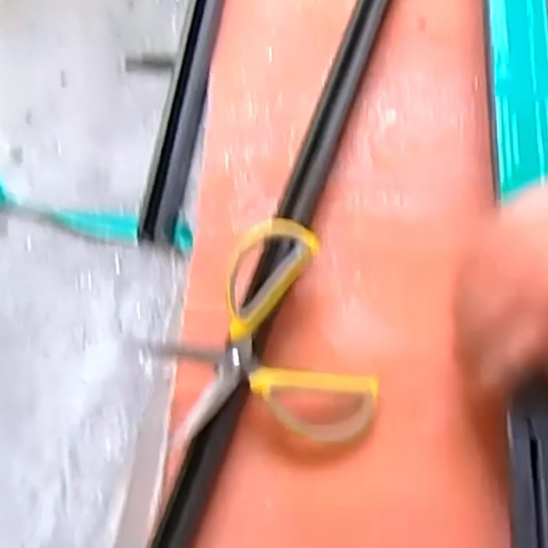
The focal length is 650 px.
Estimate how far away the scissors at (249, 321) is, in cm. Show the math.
Edge pixels: (305, 227), (174, 447)
Physical size parallel to the image plane ~ 17.5 cm
Size in the image = sqrt((305 - 174)**2 + (447 - 227)**2) = 256 px
Depth = focal length * physical size / size in the image = 650 * 17.5 / 256 = 44.4 cm
